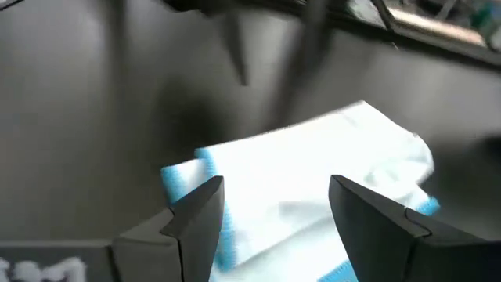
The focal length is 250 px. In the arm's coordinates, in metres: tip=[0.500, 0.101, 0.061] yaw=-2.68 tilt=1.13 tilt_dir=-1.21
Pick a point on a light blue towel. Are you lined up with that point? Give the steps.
Light blue towel: pixel (313, 180)
Where the gripper would land, going straight down: (251, 231)
Gap right in the image ≈ 0.043 m
Gap up in the image ≈ 0.038 m
Image right, in the arm's axes = (cos(yaw), sin(yaw)) = (cos(-2.68), sin(-2.68)) = (-0.895, -0.445)
Image up, in the arm's axes = (-sin(yaw), cos(yaw)) = (0.445, -0.895)
Move = gap right × image right + gap up × image up = 0.043 × (-0.895, -0.445) + 0.038 × (0.445, -0.895) = (-0.022, -0.053) m
Goal = tip + move = (0.500, 0.101) + (-0.022, -0.053) = (0.478, 0.048) m
Length of the move = √((-0.022)² + (-0.053)²) = 0.057 m
Lined up (within 0.02 m)? 0.057 ≥ 0.02, so no
